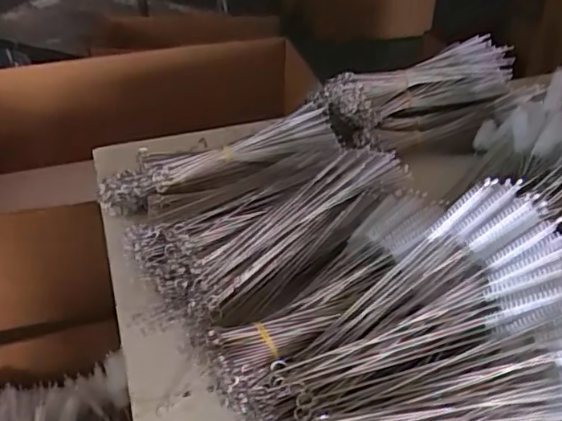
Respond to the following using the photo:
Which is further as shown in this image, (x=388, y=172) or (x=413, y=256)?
(x=388, y=172)

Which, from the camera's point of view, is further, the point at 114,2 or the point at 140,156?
the point at 114,2

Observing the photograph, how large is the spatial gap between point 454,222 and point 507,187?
0.04 m

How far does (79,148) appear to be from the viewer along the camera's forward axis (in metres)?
1.14

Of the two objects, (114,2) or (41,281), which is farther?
(114,2)

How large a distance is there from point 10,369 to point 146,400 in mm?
487

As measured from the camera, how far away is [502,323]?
361 mm

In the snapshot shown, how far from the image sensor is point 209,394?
1.351 feet

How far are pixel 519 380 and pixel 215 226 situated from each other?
0.830 feet

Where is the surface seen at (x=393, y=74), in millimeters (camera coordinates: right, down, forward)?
(122, -147, 634)

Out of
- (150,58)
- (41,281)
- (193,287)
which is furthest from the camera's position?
(150,58)

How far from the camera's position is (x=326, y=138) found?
2.041 ft

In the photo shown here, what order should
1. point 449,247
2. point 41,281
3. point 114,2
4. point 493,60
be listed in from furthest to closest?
point 114,2, point 41,281, point 493,60, point 449,247

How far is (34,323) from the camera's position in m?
0.82

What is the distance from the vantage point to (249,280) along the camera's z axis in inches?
17.77

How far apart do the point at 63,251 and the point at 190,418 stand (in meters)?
0.43

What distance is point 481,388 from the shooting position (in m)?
0.34

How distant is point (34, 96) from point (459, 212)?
0.88 m

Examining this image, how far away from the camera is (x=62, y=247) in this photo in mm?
750

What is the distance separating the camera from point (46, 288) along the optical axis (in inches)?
31.18

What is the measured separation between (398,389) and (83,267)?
54.6 centimetres

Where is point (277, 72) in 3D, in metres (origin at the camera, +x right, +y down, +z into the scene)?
(-0.007, -0.259, 1.102)

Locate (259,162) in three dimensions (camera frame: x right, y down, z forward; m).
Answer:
(-0.021, -0.048, 0.588)
